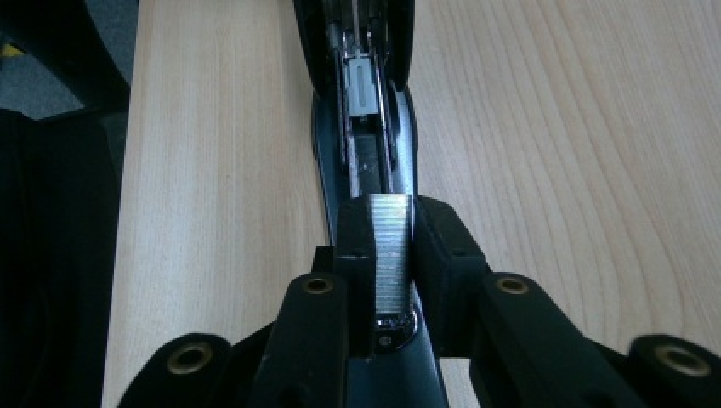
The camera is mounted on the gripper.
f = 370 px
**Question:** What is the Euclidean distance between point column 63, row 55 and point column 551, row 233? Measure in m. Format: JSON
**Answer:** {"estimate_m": 0.441}

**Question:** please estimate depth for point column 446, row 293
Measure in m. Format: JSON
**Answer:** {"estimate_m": 0.073}

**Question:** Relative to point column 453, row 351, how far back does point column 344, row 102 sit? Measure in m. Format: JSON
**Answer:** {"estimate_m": 0.081}

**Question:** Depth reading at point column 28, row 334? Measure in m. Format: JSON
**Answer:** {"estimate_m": 0.198}

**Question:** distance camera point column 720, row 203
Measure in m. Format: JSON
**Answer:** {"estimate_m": 0.178}

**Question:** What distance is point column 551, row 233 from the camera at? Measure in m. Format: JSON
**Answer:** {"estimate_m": 0.177}

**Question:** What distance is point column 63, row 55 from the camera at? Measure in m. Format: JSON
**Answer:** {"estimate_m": 0.350}

